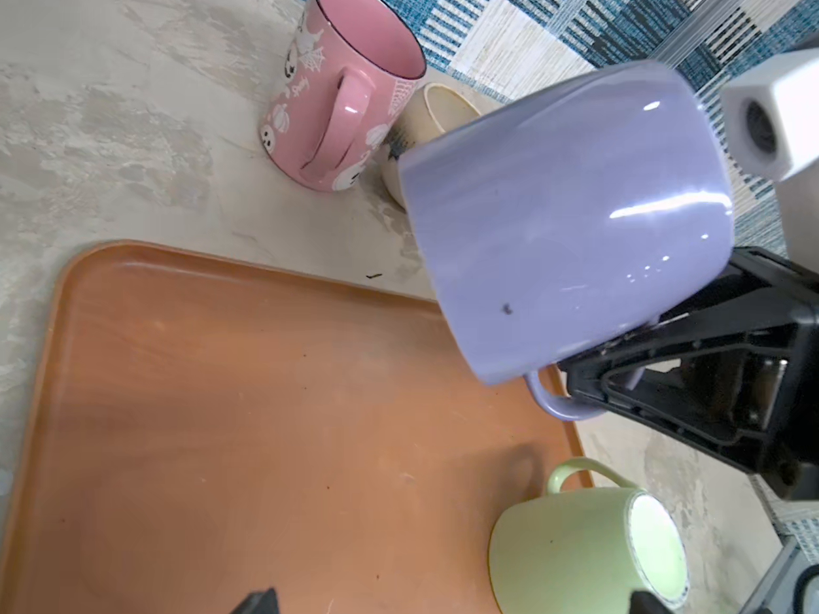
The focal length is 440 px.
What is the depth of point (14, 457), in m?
0.186
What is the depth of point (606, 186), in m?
0.126
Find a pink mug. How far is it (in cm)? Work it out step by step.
Position in the image: (296, 106)
Endpoints: (284, 67), (401, 110)
Size in the image = √((401 − 284)² + (110 − 67)²) = 125 px
True size ≈ 8.3 cm
Depth = focal length × true size / size in the image = 440 × 8.3 / 125 = 29.2 cm
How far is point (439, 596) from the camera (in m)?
0.271
